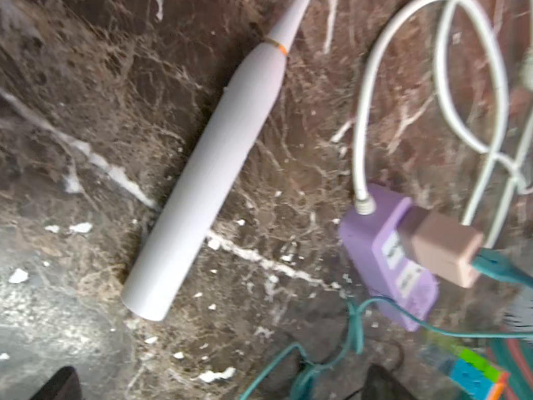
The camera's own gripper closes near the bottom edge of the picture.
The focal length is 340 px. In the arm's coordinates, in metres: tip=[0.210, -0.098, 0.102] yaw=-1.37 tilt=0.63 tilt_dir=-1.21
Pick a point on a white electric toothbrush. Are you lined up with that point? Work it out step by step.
White electric toothbrush: pixel (172, 246)
Spot straight below the gripper: (108, 241)
Offset right in the picture ≈ 0.023 m
Offset up in the picture ≈ 0.001 m
Picture right, in the arm's axes = (cos(yaw), sin(yaw)) = (cos(-1.37), sin(-1.37)) = (0.199, -0.980)
Picture up, in the arm's axes = (-sin(yaw), cos(yaw)) = (0.980, 0.199)
Move = offset right * picture right + offset up * picture up = 0.023 * (0.199, -0.980) + 0.001 * (0.980, 0.199) = (0.006, -0.022) m
Target = tip + move = (0.210, -0.098) + (0.006, -0.022) = (0.216, -0.120) m
Length of the move = sqrt(0.006^2 + (-0.022)^2) = 0.023 m
Lined up (within 0.02 m)? 0.023 >= 0.02, so no
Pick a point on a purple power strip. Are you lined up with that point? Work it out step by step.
Purple power strip: pixel (397, 279)
Spot straight below the gripper: (108, 241)
Offset right in the picture ≈ 0.216 m
Offset up in the picture ≈ -0.087 m
Picture right, in the arm's axes = (cos(yaw), sin(yaw)) = (cos(-1.37), sin(-1.37)) = (0.199, -0.980)
Picture up, in the arm's axes = (-sin(yaw), cos(yaw)) = (0.980, 0.199)
Move = offset right * picture right + offset up * picture up = 0.216 * (0.199, -0.980) + (-0.087) * (0.980, 0.199) = (-0.042, -0.229) m
Target = tip + move = (0.210, -0.098) + (-0.042, -0.229) = (0.168, -0.327) m
Length of the move = sqrt((-0.042)^2 + (-0.229)^2) = 0.233 m
Lined up (within 0.02 m)? 0.233 >= 0.02, so no
